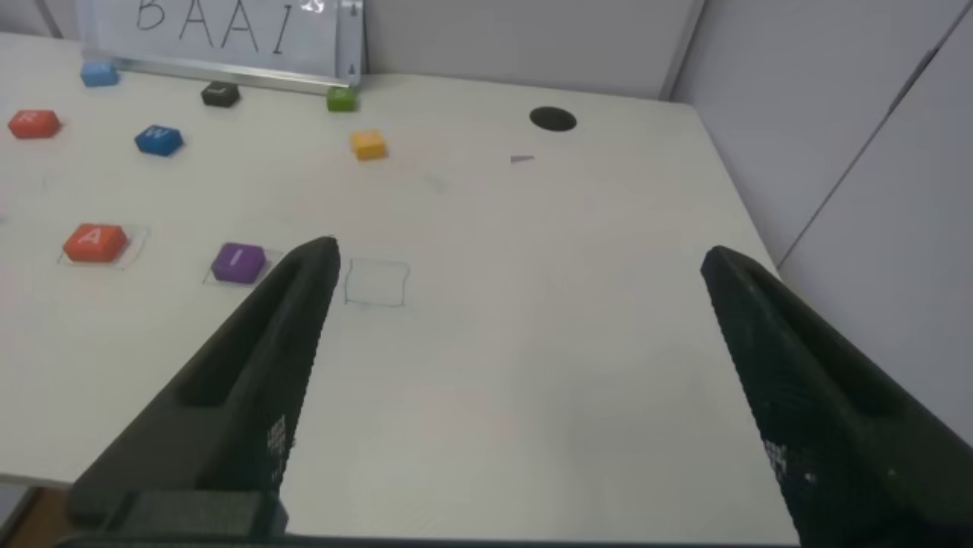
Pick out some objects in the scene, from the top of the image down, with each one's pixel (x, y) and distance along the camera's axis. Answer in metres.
1. small whiteboard: [310, 46], 0.589 m
2. blue letter block: [93, 73], 0.566 m
3. black block: [224, 95], 0.559 m
4. green block: [339, 99], 0.572 m
5. orange letter block: [28, 124], 0.487 m
6. blue letter block: [158, 140], 0.488 m
7. yellow block: [370, 145], 0.513 m
8. orange letter block: [91, 242], 0.388 m
9. purple letter block: [236, 262], 0.387 m

